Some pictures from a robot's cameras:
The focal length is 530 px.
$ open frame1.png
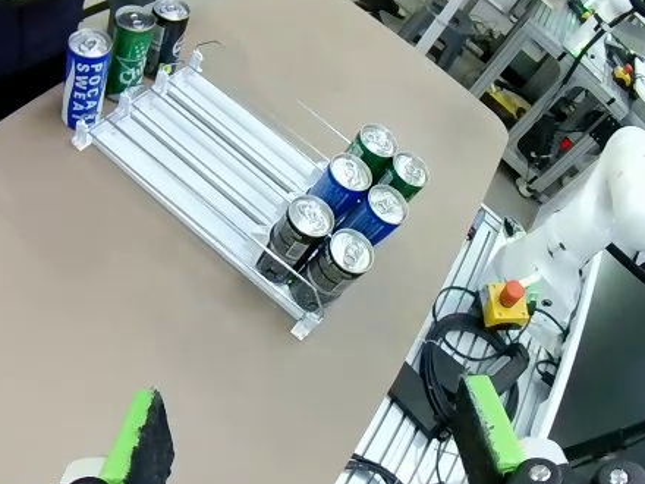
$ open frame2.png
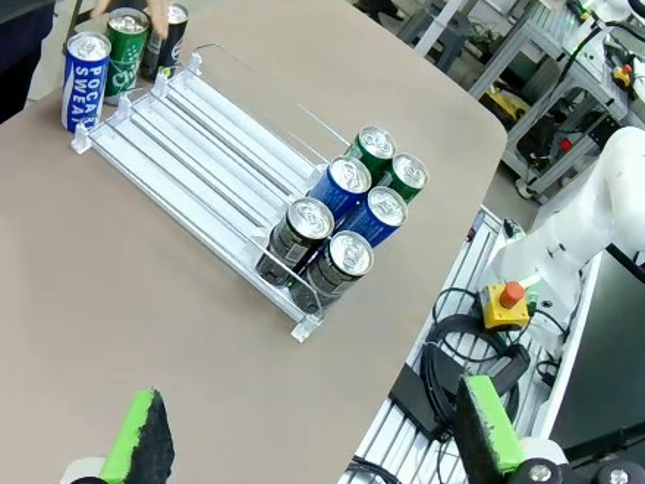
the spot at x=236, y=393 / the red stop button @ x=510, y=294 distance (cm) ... 55.0
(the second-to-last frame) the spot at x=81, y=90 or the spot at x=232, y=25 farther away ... spot at x=232, y=25
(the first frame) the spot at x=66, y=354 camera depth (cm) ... 49.2
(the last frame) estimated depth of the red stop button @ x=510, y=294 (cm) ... 89.7
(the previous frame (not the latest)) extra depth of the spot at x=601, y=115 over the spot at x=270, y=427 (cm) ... 174.8
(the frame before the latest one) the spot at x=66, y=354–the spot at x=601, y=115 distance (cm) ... 254.1
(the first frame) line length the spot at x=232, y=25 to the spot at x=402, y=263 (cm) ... 49.5
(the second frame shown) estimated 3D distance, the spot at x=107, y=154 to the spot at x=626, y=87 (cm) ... 209.4
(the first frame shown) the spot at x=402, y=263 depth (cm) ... 75.1
